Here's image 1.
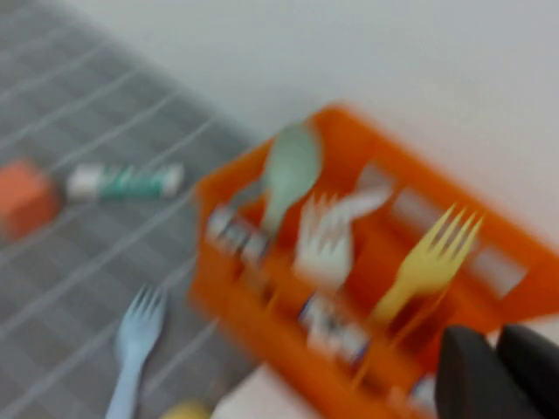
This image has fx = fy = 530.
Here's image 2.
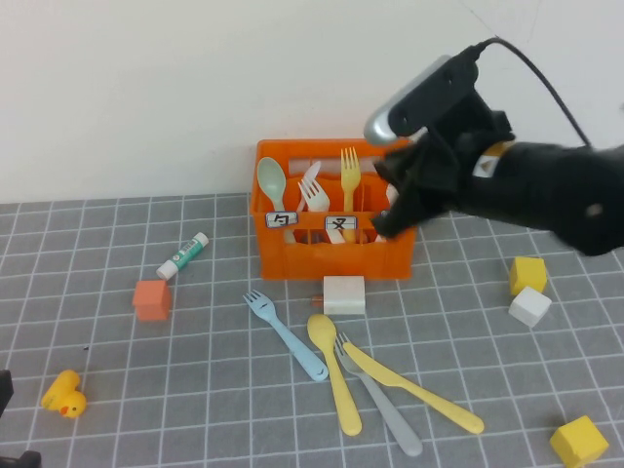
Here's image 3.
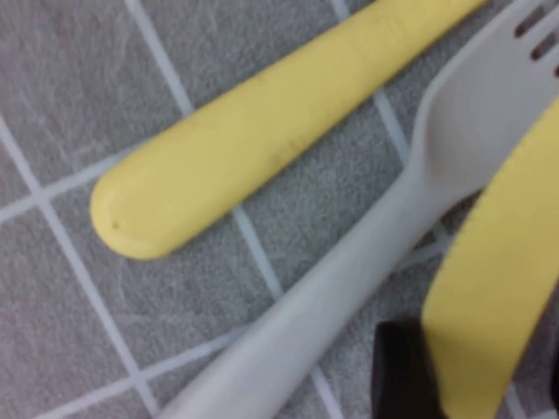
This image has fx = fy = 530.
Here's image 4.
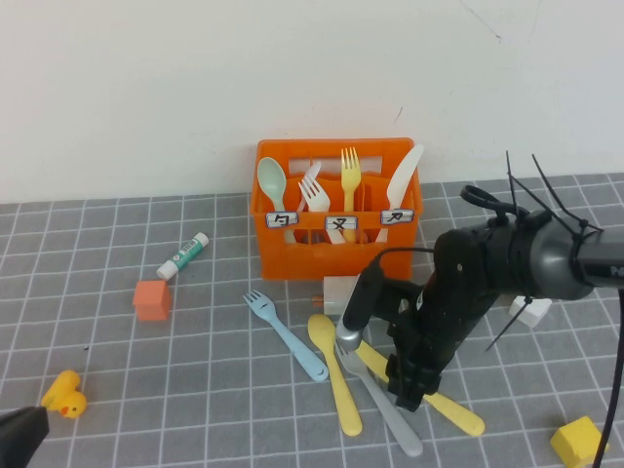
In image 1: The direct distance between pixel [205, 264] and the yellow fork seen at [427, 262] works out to 13.0 cm.
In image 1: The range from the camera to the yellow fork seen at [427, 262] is 28.5 cm.
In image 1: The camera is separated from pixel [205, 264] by 32.2 cm.
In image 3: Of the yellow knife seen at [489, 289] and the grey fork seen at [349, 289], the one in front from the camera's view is the yellow knife.
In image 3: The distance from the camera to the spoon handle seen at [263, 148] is 10.9 cm.
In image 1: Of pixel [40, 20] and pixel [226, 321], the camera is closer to pixel [226, 321].
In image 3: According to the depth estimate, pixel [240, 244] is 11.8 cm from the camera.
